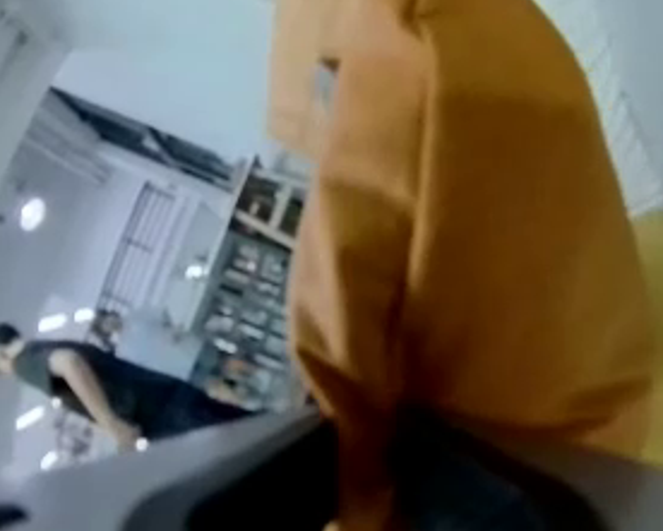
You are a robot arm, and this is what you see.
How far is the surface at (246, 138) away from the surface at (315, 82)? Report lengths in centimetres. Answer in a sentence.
The distance of the surface at (246, 138) from the surface at (315, 82) is about 136.0 centimetres.

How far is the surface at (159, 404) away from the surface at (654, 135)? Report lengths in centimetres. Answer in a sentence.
The distance of the surface at (159, 404) from the surface at (654, 135) is about 156.7 centimetres.

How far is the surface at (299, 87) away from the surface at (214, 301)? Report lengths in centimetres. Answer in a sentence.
The distance of the surface at (299, 87) from the surface at (214, 301) is about 179.4 centimetres.

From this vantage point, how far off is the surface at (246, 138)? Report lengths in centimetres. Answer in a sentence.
From where the picture was taken, the surface at (246, 138) is about 267.7 centimetres away.

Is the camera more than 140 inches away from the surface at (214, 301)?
No

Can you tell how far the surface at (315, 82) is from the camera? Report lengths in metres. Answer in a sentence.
Measured from the camera, the surface at (315, 82) is 1.467 metres away.

